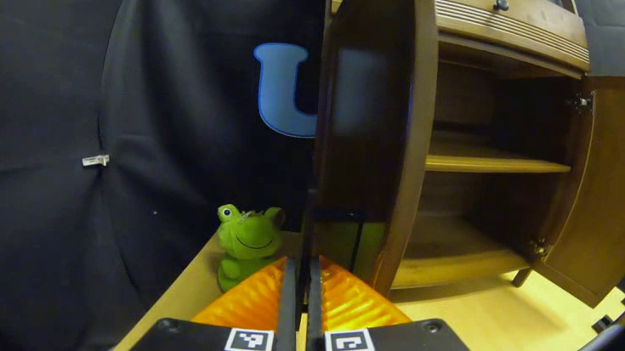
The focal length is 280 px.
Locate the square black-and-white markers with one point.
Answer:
(248, 341)

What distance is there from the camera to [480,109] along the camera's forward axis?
2.257 ft

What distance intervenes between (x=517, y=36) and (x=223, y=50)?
2.476 feet

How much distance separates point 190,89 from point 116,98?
0.835ft

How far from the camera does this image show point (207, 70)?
71.2 centimetres

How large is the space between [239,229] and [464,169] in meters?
0.43

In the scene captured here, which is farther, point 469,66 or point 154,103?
point 154,103

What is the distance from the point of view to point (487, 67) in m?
0.56

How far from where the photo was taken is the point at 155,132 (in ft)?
2.46

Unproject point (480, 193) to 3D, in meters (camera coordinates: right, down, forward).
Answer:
(0.548, 0.088, 0.770)

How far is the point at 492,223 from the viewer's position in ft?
2.25

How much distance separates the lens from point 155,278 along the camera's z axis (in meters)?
0.90

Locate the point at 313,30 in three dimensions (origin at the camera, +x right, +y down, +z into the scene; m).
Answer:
(0.006, -0.478, 0.689)

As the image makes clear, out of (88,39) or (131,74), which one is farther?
(131,74)

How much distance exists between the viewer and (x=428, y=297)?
556 mm

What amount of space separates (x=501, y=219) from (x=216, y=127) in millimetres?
909

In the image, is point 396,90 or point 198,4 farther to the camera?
point 198,4

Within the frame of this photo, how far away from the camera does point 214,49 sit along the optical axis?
690 millimetres
